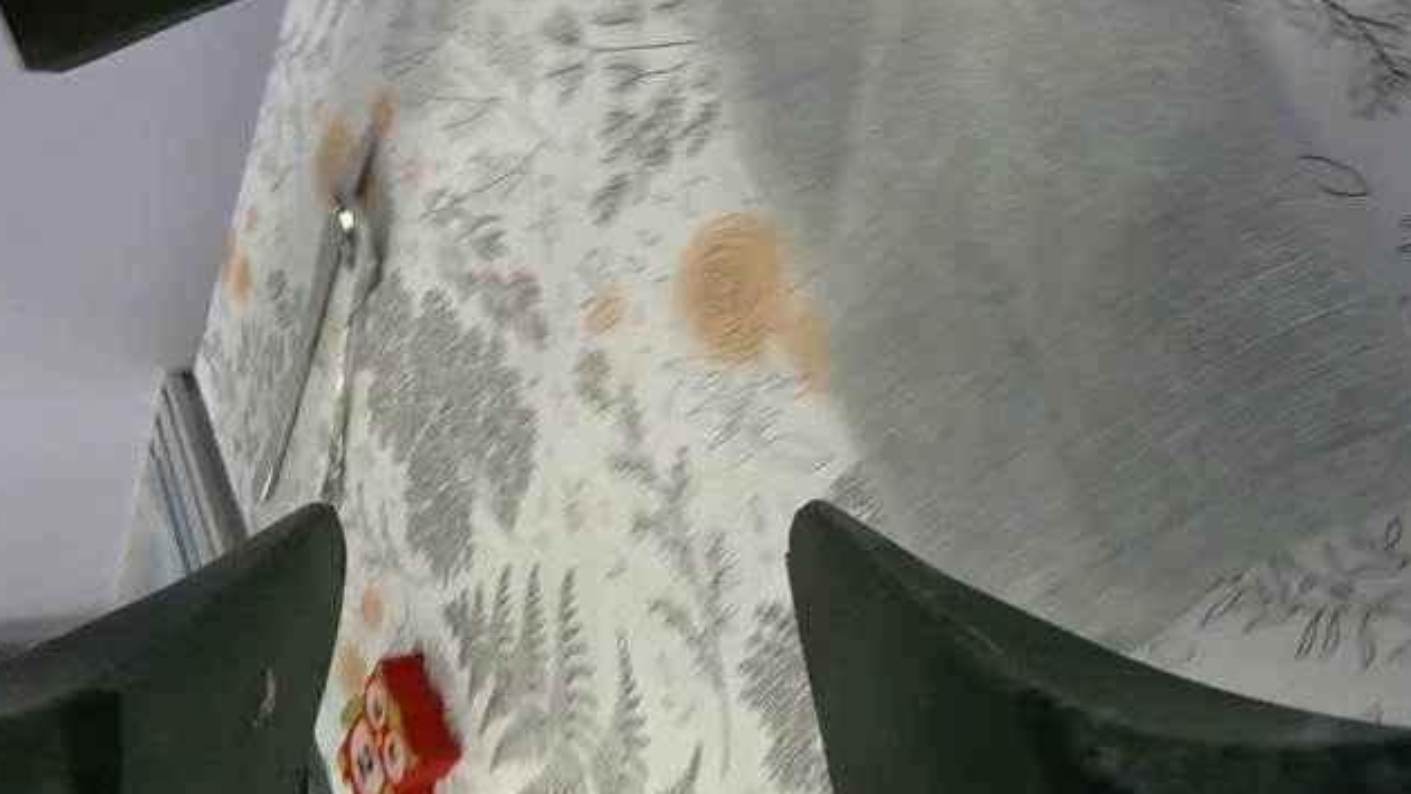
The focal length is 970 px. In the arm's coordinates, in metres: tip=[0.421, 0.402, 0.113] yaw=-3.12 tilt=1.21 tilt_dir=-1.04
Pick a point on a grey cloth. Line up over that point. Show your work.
Grey cloth: pixel (1143, 390)
Going straight down, the gripper lands at: (936, 506)
Error right in the image ≈ 0.053 m
Error up in the image ≈ 0.020 m
Image right, in the arm's axes = (cos(yaw), sin(yaw)) = (cos(-3.12), sin(-3.12)) = (-1.000, -0.022)
Image up, in the arm's axes = (-sin(yaw), cos(yaw)) = (0.022, -1.000)
Move = error right * image right + error up * image up = 0.053 * (-1.000, -0.022) + 0.020 * (0.022, -1.000) = (-0.053, -0.021) m
Goal = tip + move = (0.421, 0.402) + (-0.053, -0.021) = (0.368, 0.381) m
Length of the move = sqrt((-0.053)^2 + (-0.021)^2) = 0.057 m
Lined up before moving (within 0.02 m)? 0.057 >= 0.02, so no
